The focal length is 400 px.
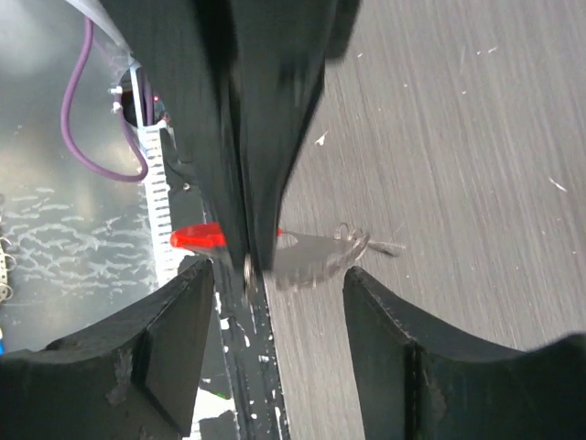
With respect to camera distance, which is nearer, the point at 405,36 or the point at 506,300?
the point at 506,300

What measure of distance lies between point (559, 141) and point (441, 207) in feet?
0.553

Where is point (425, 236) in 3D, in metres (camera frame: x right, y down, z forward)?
(0.161, 0.020, 0.485)

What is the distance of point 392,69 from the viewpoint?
506 mm

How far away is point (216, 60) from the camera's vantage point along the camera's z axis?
0.299 feet

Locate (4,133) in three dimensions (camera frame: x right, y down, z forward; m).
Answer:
(-0.379, -0.114, 0.508)

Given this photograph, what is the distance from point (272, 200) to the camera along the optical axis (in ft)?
0.397

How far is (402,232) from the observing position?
486mm

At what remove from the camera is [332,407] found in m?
0.469

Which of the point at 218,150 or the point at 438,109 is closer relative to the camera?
the point at 218,150

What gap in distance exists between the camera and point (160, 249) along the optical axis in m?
0.488

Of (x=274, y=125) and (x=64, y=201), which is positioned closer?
(x=274, y=125)

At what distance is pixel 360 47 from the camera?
1.671 feet

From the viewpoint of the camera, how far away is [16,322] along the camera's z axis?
0.483 meters

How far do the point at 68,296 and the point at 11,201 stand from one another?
0.478ft

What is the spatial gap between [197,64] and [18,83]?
566 millimetres

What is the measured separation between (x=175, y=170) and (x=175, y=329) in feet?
1.390
